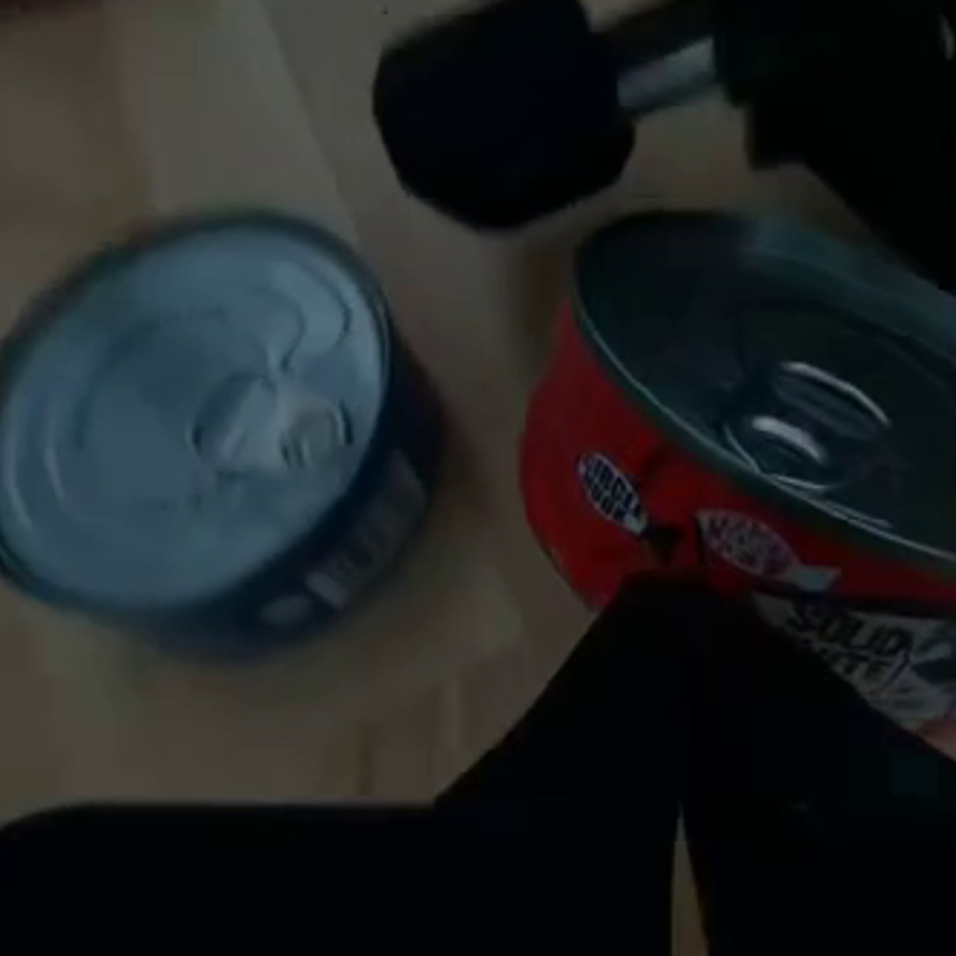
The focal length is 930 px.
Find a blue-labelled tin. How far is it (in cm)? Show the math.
Location: (205, 440)
Endpoints: (2, 349), (425, 504)
Span in the image = √((425 - 2)² + (504 - 349)²) = 451 px
Real span ≈ 9.0 cm
Depth = focal length · real span / span in the image = 930 · 9.0 / 451 = 18.6 cm
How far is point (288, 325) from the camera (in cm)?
17.6
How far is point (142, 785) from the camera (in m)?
0.171
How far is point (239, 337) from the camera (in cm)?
17.8
